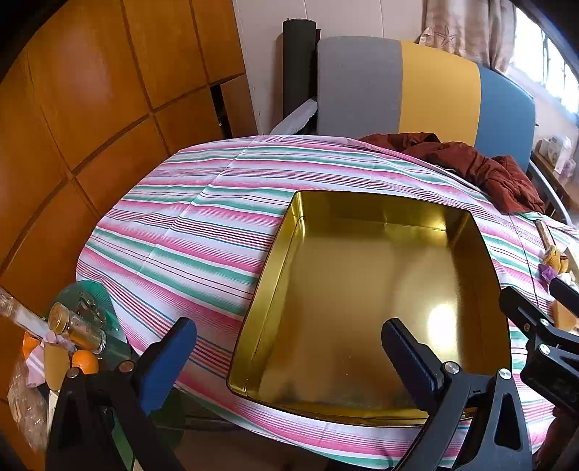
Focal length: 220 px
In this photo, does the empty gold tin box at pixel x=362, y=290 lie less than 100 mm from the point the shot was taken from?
no
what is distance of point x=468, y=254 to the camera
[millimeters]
240 mm from the camera.
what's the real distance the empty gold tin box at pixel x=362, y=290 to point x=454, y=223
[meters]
About 0.189 m apart.
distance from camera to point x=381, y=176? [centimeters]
39.5 cm from the camera.
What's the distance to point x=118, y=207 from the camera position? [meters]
Point x=118, y=207 sits about 0.482 m away.
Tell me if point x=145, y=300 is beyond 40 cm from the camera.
no
